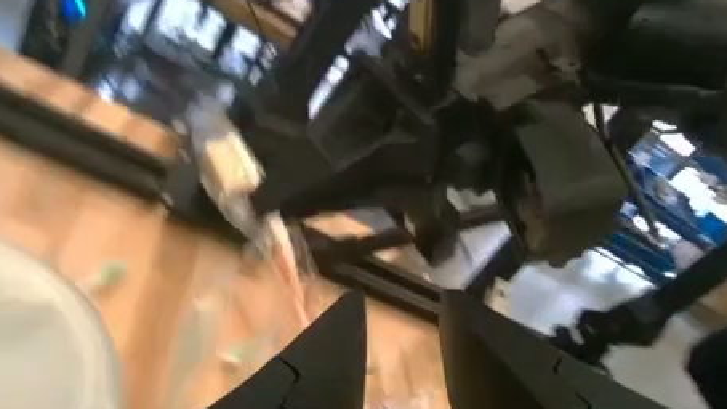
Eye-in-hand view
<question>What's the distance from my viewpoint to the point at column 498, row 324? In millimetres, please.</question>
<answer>around 86mm</answer>
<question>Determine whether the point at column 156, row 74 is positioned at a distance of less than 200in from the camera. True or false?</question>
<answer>true</answer>
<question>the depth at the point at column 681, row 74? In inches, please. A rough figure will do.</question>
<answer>around 8in</answer>
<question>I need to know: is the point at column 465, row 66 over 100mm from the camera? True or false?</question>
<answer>true</answer>
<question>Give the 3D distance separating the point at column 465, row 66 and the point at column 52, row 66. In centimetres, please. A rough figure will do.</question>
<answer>around 236cm</answer>
